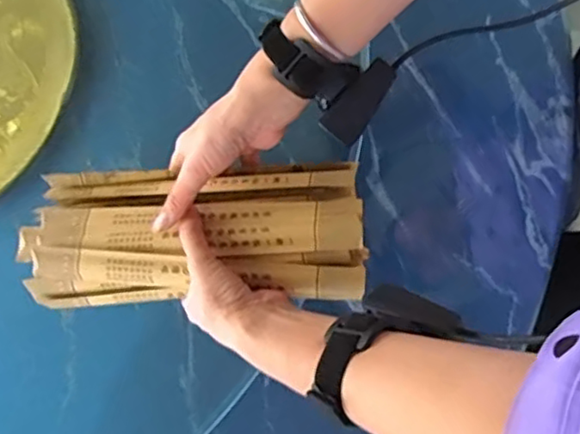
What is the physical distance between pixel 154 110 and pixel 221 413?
0.982 feet

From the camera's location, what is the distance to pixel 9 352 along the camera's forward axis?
25.91 inches

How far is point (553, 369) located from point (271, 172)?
29.9 cm

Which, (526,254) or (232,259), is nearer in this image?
(232,259)

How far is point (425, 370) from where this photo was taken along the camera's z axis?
13.96 inches

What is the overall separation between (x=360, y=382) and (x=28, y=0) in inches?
21.09

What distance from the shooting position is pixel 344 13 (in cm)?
41.4

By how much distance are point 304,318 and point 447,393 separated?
125mm

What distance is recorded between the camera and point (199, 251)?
19.38 inches

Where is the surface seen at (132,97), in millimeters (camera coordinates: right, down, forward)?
(-160, -126, 651)

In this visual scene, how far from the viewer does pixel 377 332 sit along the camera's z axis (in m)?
0.390

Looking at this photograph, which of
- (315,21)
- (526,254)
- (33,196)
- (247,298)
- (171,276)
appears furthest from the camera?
(526,254)

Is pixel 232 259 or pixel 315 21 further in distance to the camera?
pixel 232 259

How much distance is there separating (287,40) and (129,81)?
10.72 inches

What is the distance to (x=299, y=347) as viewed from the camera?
414 millimetres

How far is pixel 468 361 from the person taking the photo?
345 millimetres

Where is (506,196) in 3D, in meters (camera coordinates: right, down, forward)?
(0.288, -0.027, 0.797)

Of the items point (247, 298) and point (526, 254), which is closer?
point (247, 298)

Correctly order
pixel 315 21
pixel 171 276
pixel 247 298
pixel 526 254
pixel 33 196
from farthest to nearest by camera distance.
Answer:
1. pixel 526 254
2. pixel 33 196
3. pixel 171 276
4. pixel 247 298
5. pixel 315 21

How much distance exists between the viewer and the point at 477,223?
908mm

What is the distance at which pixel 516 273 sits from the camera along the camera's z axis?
0.820 m

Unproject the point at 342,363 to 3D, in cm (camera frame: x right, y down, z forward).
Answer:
(3.3, 8.5, 38.9)

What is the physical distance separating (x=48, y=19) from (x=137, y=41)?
0.093 m
